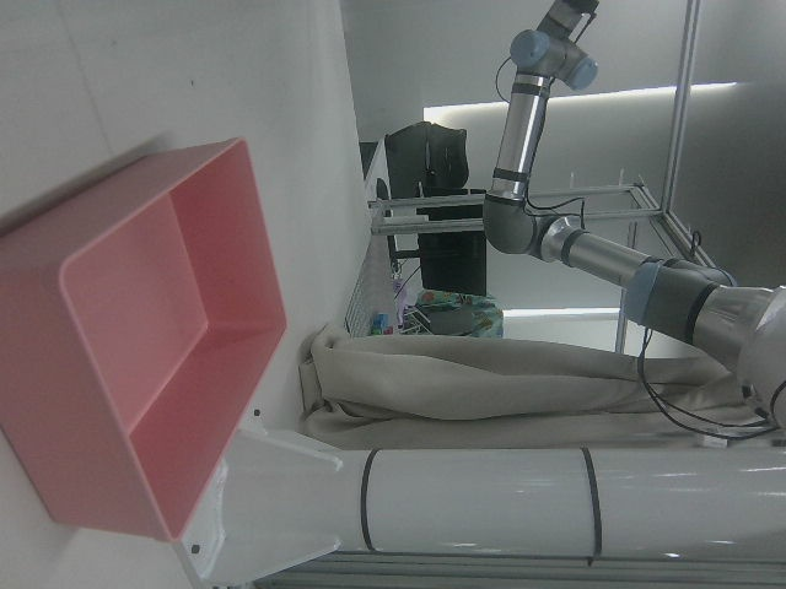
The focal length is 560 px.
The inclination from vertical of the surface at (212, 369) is 1°.
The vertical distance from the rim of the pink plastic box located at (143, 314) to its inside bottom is 9.9 cm.
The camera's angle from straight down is 82°.
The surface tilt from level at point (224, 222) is 90°.
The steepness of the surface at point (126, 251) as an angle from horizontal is 1°.
